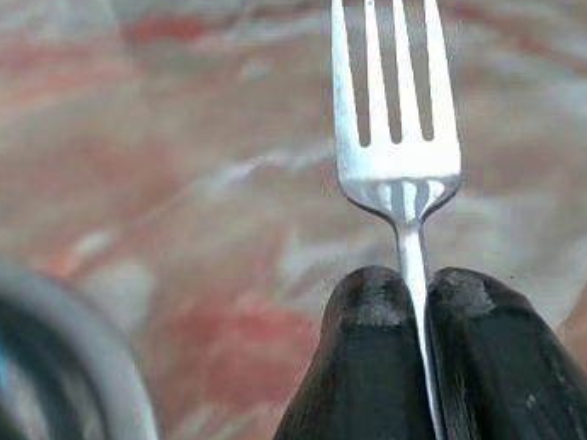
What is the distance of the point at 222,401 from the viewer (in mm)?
179

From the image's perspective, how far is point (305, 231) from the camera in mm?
236

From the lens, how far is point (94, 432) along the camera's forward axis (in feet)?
0.42

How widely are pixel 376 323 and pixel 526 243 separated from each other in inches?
6.01

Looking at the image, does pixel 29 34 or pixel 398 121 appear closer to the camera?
pixel 398 121

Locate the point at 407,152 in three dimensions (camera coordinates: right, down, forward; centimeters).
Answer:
(2.1, -1.3, 12.8)

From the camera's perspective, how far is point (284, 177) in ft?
0.88

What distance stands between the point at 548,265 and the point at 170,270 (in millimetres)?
120

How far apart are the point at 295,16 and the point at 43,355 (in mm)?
319

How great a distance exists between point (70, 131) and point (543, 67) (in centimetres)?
22.4

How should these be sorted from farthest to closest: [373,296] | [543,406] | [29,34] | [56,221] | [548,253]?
[29,34]
[56,221]
[548,253]
[373,296]
[543,406]

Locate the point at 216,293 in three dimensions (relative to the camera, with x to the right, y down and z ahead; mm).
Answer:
(-24, 23, 216)

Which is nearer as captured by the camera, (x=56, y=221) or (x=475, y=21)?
(x=56, y=221)

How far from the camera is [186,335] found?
0.20m

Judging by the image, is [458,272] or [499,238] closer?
[458,272]

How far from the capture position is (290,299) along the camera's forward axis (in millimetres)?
208

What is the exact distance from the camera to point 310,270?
218 millimetres

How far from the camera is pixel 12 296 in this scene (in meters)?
0.15

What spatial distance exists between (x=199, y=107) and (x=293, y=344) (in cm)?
17.0

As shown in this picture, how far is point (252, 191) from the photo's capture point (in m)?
0.26

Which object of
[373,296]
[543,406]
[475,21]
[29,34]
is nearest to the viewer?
[543,406]

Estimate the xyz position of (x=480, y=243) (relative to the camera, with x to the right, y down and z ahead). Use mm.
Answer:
(60, 8, 218)

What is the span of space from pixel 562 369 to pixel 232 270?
0.16 meters
